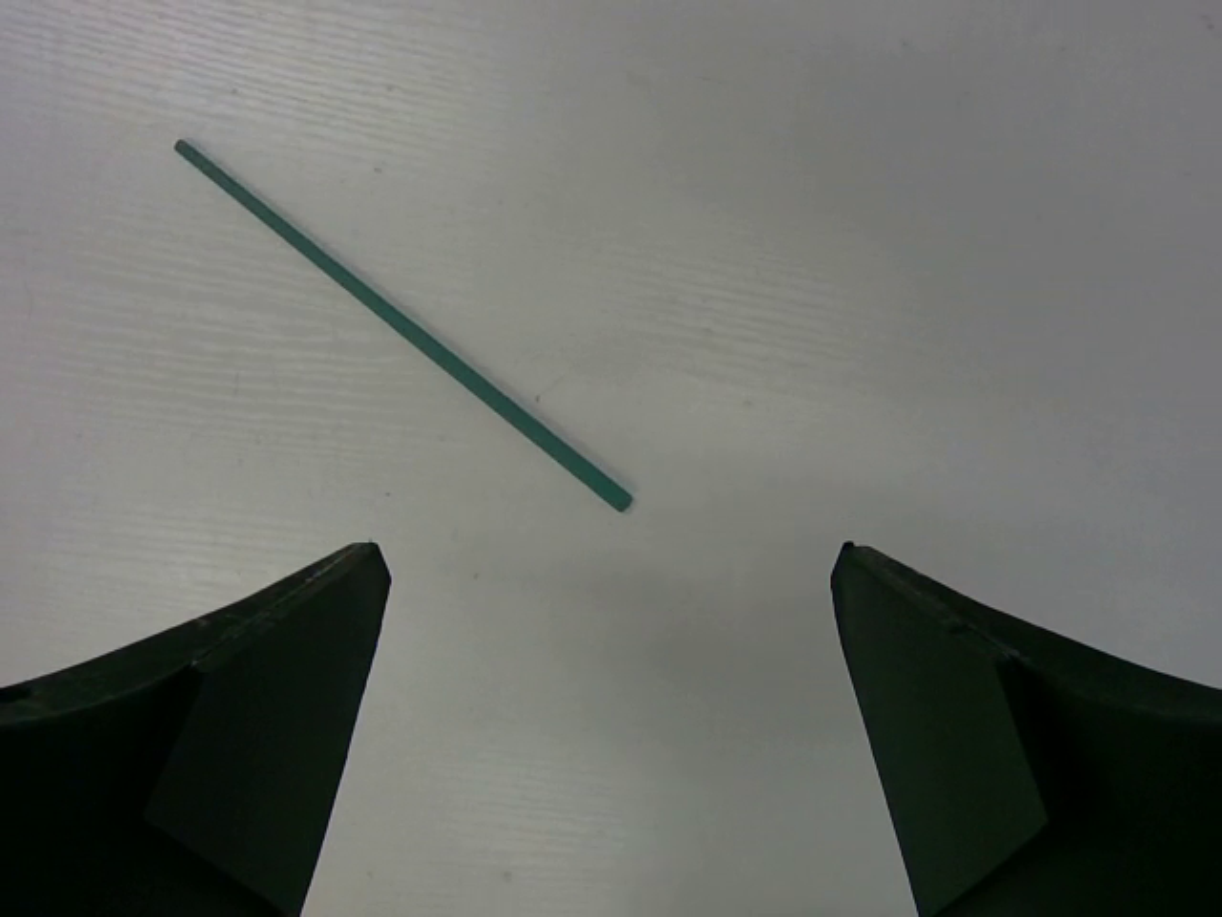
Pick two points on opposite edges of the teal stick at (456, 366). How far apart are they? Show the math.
Actual size ≈ 19.0 cm
Edge pixels: (180, 142), (627, 506)
Apparent size = √((627 - 180)² + (506 - 142)²) = 576 px
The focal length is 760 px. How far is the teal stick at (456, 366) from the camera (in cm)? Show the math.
Depth = focal length · actual size / apparent size = 760 · 19.0 / 576 = 25.1 cm
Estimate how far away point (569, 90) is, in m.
0.25
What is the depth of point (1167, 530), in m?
0.30
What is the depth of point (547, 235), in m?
0.25
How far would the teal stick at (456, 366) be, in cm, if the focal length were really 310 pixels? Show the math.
Depth = focal length · actual size / apparent size = 310 · 19.0 / 576 = 10.2 cm
